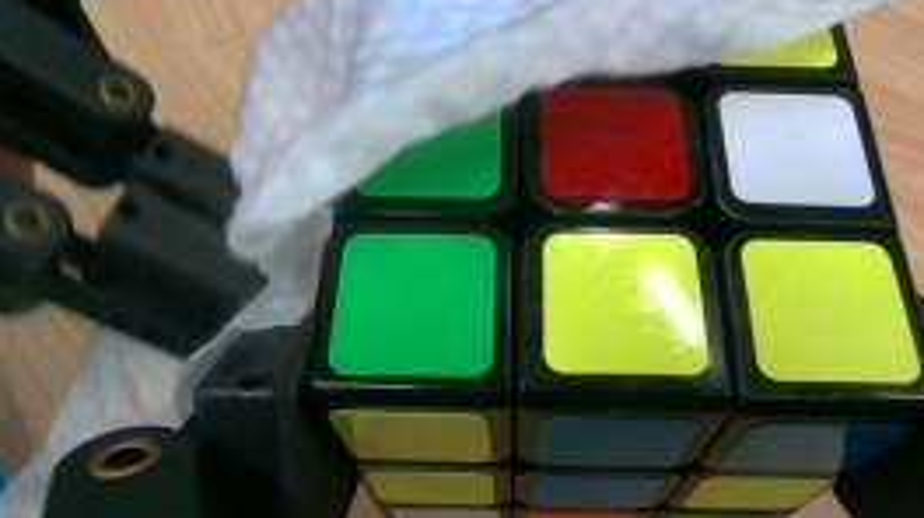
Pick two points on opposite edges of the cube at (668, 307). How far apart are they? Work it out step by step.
Real size ≈ 5.4 cm
Edges: (312, 380), (905, 259)
Size in the image = √((905 − 312)² + (380 − 259)²) = 605 px
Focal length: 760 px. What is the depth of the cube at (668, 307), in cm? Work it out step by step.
Distance from the camera = focal length × real size / size in the image = 760 × 5.4 / 605 = 6.8 cm
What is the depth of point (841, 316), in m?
0.066
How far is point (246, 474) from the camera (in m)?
0.066
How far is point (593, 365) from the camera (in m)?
0.065
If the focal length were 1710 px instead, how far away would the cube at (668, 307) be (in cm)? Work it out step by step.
Distance from the camera = focal length × real size / size in the image = 1710 × 5.4 / 605 = 15.3 cm
